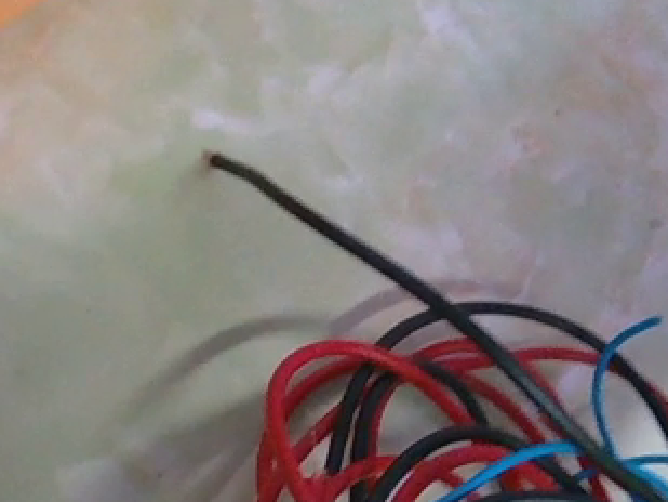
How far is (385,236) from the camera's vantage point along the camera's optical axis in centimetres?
20.7

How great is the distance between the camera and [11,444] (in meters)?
0.146

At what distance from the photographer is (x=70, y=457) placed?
5.92 inches

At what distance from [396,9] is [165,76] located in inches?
2.90

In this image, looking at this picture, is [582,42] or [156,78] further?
[582,42]

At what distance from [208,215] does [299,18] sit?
6.3 cm

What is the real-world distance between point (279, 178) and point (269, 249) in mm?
19

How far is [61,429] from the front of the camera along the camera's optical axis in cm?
15.2

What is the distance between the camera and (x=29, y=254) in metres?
0.162

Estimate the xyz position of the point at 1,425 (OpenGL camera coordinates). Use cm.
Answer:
(-6.1, -3.1, -14.7)

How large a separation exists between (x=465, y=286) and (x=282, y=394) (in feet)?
0.230

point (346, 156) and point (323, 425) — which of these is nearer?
point (323, 425)

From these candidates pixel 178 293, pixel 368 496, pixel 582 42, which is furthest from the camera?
pixel 582 42

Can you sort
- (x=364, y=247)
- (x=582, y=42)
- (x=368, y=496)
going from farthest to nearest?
(x=582, y=42)
(x=364, y=247)
(x=368, y=496)

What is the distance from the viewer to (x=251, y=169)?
19.3cm

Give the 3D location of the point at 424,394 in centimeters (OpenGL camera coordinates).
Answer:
(2.0, -3.3, -19.5)

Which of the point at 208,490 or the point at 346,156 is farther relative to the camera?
the point at 346,156

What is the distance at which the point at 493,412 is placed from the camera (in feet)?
0.656

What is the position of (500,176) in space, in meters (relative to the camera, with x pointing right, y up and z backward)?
(0.043, 0.019, -0.233)

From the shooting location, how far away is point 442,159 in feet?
0.739

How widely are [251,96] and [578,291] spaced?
9.9 cm

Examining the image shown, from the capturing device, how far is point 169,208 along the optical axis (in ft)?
0.594

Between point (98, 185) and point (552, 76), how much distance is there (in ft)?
0.468
